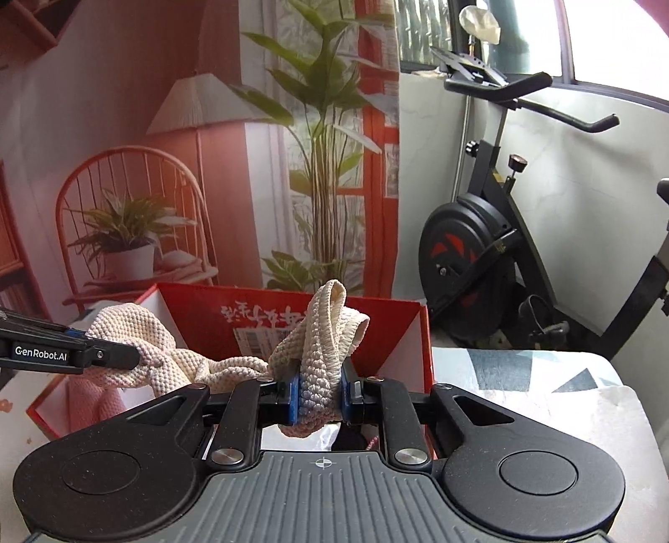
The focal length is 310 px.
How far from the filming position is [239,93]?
1.866ft

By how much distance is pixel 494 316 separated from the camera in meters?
0.847

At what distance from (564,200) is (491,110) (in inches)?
15.22

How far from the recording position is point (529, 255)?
2.234 ft

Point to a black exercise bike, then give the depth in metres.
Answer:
(494, 259), 0.766 metres

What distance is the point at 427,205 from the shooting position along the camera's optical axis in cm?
118.6

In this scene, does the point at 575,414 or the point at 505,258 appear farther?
the point at 505,258

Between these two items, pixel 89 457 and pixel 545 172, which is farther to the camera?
pixel 545 172

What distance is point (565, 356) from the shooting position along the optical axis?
1.195ft

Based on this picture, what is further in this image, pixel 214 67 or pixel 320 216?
pixel 320 216

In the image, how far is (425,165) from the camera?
110.8cm

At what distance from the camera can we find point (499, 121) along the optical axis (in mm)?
648

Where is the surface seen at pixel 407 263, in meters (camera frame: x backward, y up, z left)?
(-1.280, 0.124, -0.371)

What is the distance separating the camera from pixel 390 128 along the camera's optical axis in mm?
699

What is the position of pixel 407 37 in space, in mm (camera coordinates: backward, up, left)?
(-1039, 1176, -407)

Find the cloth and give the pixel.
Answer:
(201, 368)

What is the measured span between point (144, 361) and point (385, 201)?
2.374 ft

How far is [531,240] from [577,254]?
26.5 cm

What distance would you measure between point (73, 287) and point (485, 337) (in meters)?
1.237
